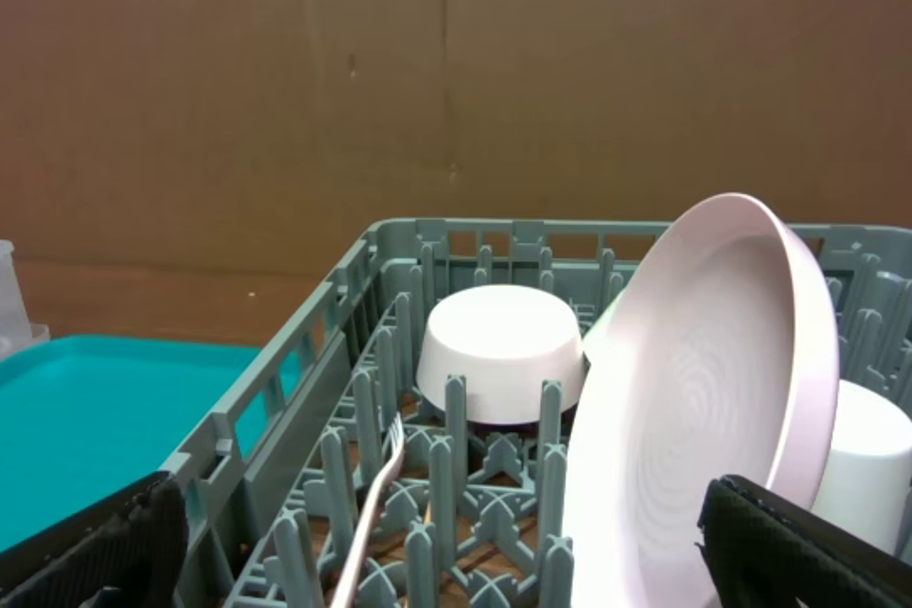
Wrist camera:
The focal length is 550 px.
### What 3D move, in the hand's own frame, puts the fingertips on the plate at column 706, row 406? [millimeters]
Move 114mm to the right, 70mm down and 128mm forward.

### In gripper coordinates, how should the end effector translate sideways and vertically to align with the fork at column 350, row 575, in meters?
The sideways and vertical offset from the gripper's axis to the fork at column 350, row 575 is 0.043m to the left and 0.146m down.

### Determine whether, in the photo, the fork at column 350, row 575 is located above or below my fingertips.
In the photo, the fork at column 350, row 575 is below the fingertips.

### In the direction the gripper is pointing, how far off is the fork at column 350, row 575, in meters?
Approx. 0.103m.

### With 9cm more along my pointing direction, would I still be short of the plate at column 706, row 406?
Yes

